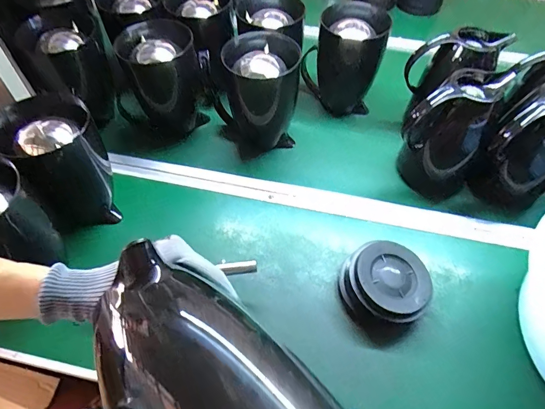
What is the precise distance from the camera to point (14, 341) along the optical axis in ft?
1.733

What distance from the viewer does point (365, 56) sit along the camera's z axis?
0.749 meters

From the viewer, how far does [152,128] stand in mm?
823

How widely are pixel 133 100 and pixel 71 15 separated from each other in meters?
0.185

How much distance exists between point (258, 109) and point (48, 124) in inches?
12.97

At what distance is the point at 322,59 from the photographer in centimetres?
76.0

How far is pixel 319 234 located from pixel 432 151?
0.238 metres

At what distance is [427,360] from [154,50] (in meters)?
0.649

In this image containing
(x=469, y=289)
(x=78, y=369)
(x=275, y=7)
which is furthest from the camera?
(x=275, y=7)

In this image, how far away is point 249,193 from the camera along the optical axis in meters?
0.671

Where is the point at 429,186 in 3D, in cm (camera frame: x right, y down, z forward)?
(29.3, -3.4, 69.5)

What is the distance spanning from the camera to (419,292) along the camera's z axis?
0.532 meters

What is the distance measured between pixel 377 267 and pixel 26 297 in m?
0.430

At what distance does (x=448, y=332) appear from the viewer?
534 millimetres

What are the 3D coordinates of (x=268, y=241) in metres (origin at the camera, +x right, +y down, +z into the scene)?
(-0.007, 0.061, 0.618)

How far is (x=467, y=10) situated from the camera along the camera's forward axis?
3.329 ft

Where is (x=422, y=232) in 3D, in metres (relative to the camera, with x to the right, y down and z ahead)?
(0.255, 0.047, 0.634)

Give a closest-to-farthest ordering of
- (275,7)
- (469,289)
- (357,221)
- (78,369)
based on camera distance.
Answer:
(78,369)
(469,289)
(357,221)
(275,7)

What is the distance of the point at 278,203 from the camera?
2.205ft

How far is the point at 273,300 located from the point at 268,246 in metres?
0.094

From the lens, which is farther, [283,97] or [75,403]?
[283,97]

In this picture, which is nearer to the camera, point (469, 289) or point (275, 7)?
point (469, 289)
